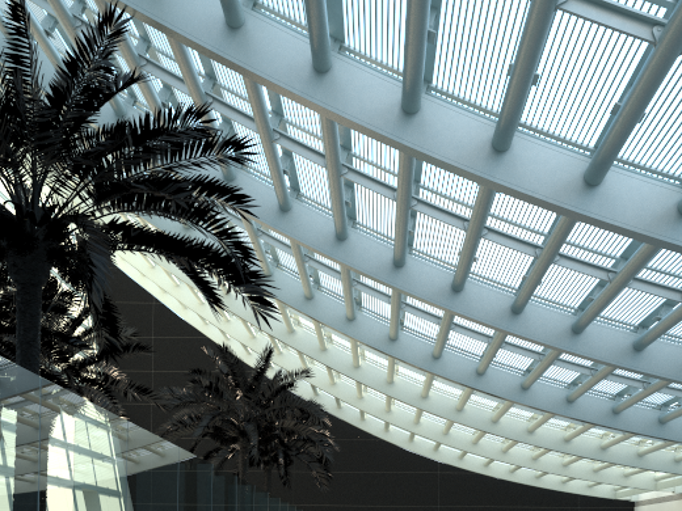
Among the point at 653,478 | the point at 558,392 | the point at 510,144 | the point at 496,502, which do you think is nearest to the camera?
the point at 510,144

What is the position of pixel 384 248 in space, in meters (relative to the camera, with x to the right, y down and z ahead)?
(0.67, -0.09, 17.66)

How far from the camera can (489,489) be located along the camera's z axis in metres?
41.0

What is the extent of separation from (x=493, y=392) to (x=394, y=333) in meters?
2.42

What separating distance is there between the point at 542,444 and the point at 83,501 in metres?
21.0

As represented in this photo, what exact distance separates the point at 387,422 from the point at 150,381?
11025 mm

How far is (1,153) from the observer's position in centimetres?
1147

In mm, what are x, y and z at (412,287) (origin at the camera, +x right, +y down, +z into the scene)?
(1078, 490, 17491)

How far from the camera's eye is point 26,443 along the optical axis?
25.8 ft

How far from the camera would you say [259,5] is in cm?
1215

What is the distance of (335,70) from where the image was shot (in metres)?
11.8

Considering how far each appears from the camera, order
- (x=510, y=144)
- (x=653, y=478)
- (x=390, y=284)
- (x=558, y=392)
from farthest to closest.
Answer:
(x=653, y=478)
(x=558, y=392)
(x=390, y=284)
(x=510, y=144)

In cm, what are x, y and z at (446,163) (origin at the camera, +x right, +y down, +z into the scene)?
(103, -87, 1157)

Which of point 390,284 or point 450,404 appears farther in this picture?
point 450,404

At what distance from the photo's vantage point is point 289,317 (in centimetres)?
2812

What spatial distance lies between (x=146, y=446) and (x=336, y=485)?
30.0 m

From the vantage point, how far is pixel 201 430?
28.5 meters

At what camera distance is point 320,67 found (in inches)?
461

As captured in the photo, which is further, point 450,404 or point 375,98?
point 450,404

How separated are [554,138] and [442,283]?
6.00 metres

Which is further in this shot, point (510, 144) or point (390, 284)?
point (390, 284)

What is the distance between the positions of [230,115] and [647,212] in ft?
19.3

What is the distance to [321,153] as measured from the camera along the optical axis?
14.9m
